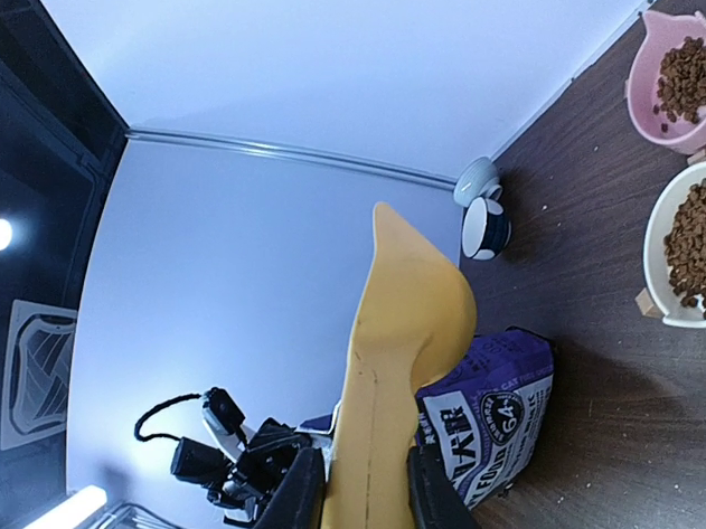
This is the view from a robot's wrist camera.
Estimate how far from the lens the point at [567, 209] is. Reply in plain English. The point at [567, 209] is at a depth of 46.7cm.
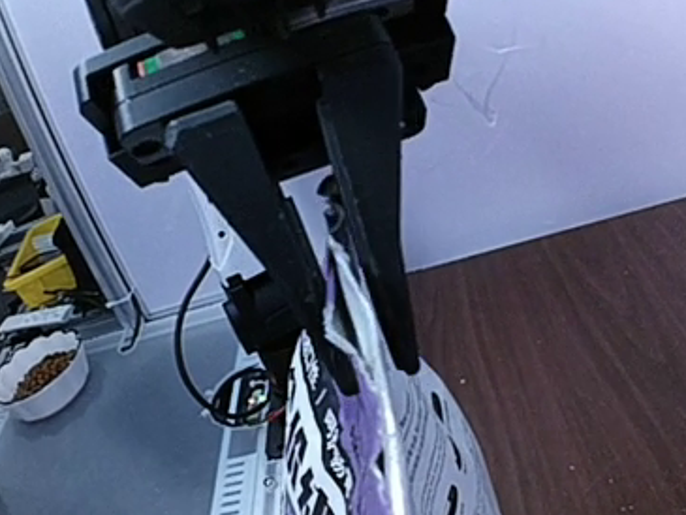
Estimate how far from the lens the point at [465, 143] is. Reply in plain English. The point at [465, 143] is at a depth of 70.6cm.
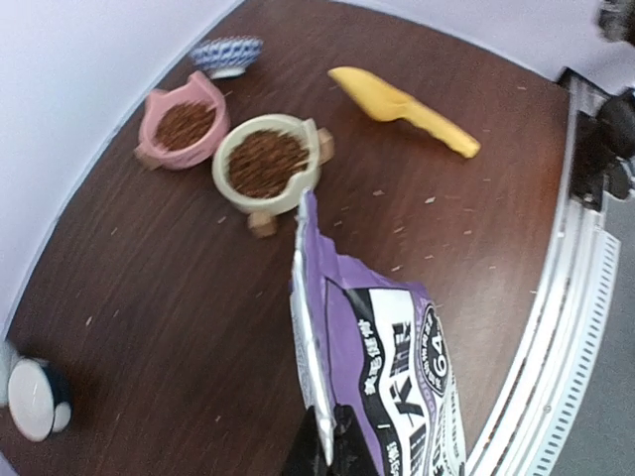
Estimate how far from the lens the point at [604, 259] is. Reply in plain English. The point at [604, 259] is at a depth of 37.4cm.
